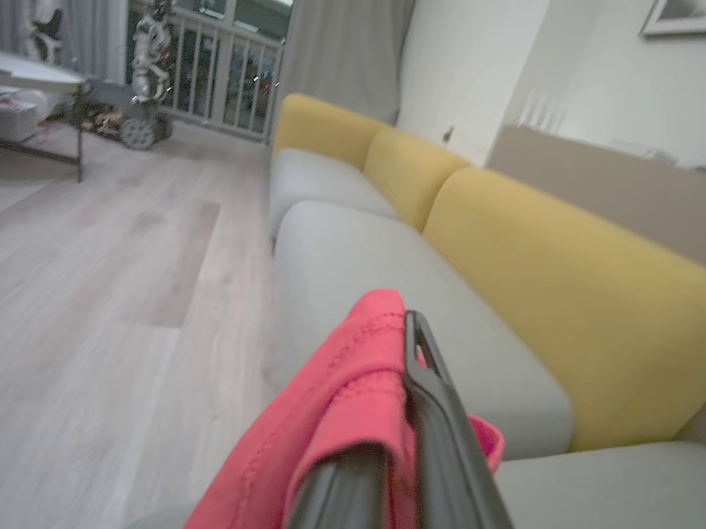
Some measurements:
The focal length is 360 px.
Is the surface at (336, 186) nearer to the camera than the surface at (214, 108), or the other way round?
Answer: the surface at (336, 186)
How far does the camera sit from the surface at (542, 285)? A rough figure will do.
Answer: 3 ft
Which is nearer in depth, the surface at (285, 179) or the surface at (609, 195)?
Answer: the surface at (609, 195)
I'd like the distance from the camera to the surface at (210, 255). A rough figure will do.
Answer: 6 ft
